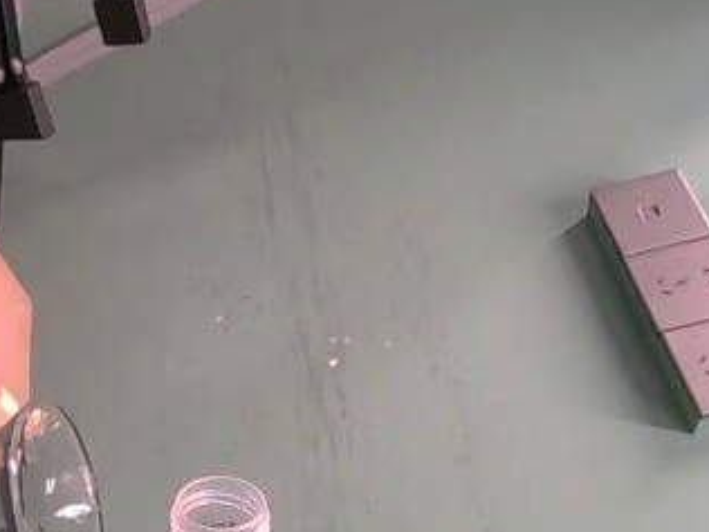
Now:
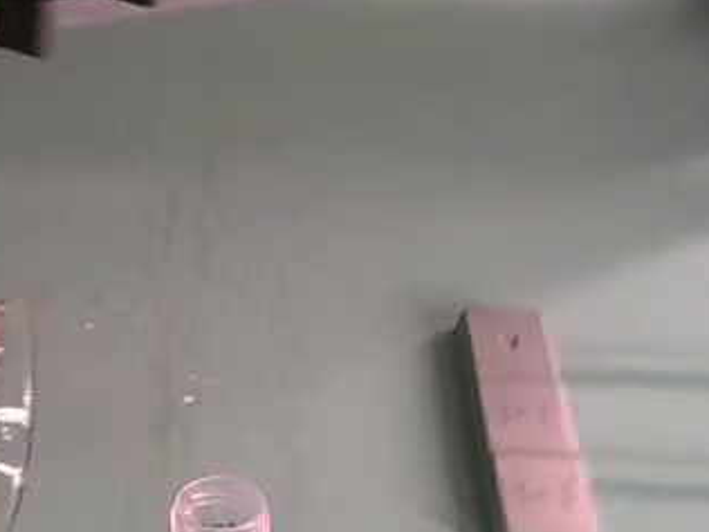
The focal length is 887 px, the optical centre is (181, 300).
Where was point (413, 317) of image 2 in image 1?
[543, 213]
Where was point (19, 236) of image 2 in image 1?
[129, 252]
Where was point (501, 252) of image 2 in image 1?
[617, 119]
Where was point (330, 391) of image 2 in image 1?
[474, 315]
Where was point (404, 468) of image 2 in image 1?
[572, 371]
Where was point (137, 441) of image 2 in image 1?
[295, 416]
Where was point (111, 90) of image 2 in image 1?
[176, 83]
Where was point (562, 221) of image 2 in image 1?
[676, 64]
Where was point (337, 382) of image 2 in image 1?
[479, 304]
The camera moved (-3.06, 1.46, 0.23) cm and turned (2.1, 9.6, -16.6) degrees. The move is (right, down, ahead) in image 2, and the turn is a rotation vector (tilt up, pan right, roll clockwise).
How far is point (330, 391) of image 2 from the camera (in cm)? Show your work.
Same point in image 1: (474, 315)
Lens distortion: small
Without the rotation = (474, 315) rotated by (-2.1, -9.6, 16.6) degrees = (299, 405)
Parallax in x = 299 - 330 = -31 px
Pixels from centre = 299 - 181 = 118 px
Depth = (focal length * move right - pixels from centre * move ahead) / parallax = (887 * (-3.06) - 118 * 0.23) / (-31) = (-2714.22 - 27.14) / (-31) = -2741.36 / (-31) = 88.4 cm
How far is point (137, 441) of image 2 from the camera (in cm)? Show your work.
Same point in image 1: (295, 416)
Lens distortion: small
Without the rotation = (295, 416) rotated by (-2.1, -9.6, 16.6) degrees = (105, 455)
Parallax in x = 105 - 137 = -32 px
Pixels from centre = 105 - 181 = -76 px
Depth = (focal length * move right - pixels from centre * move ahead) / parallax = (887 * (-3.06) - (-76) * 0.23) / (-32) = (-2714.22 - (-17.48)) / (-32) = -2696.74 / (-32) = 84.3 cm
